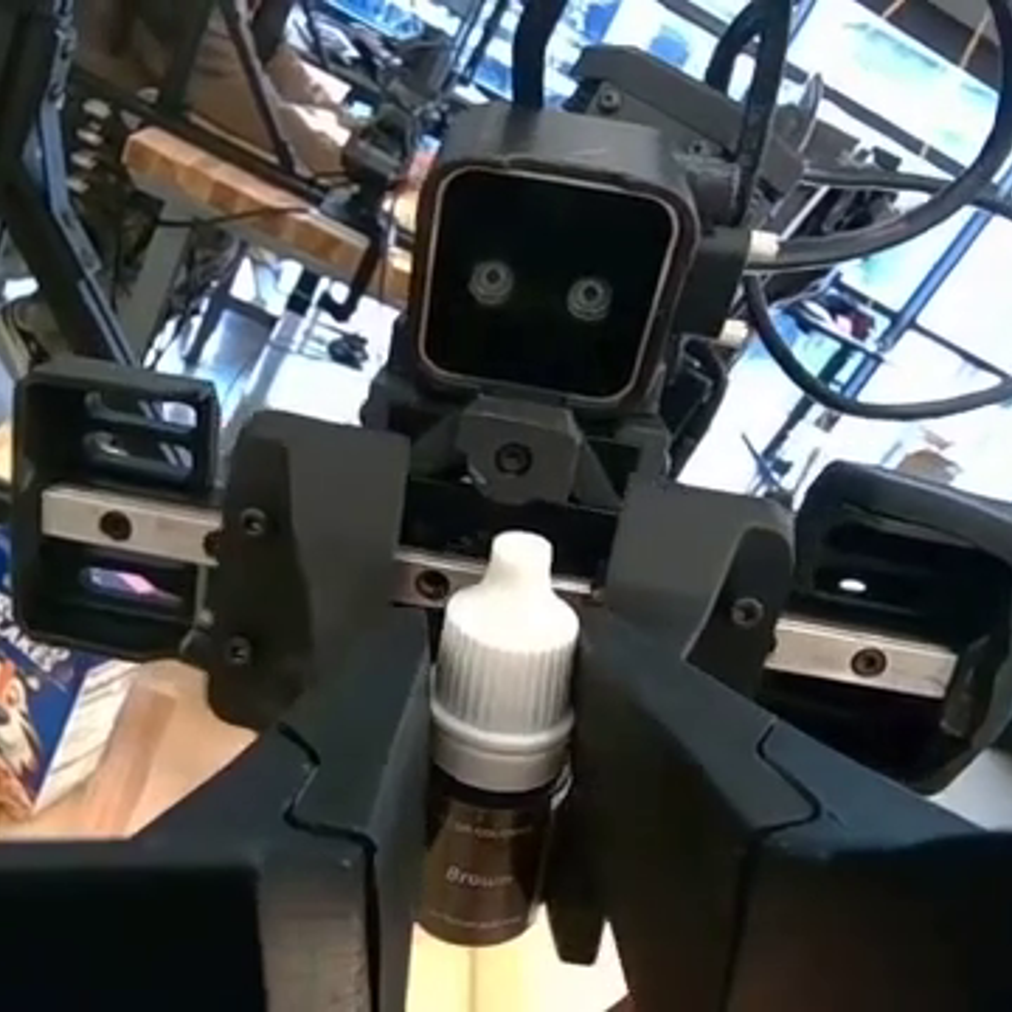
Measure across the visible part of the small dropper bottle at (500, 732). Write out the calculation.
Real size ≈ 4.6 cm
Endpoints: (486, 944), (514, 532)
Apparent size = √((514 - 486)² + (944 - 532)²) = 413 px
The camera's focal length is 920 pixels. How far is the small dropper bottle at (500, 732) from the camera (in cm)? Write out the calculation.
Depth = focal length × real size / apparent size = 920 × 4.6 / 413 = 10.2 cm
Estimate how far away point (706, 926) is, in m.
0.067
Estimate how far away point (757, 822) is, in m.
0.060
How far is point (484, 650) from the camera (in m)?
0.092
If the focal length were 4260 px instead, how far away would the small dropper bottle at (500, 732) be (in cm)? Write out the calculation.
Depth = focal length × real size / apparent size = 4260 × 4.6 / 413 = 47.4 cm
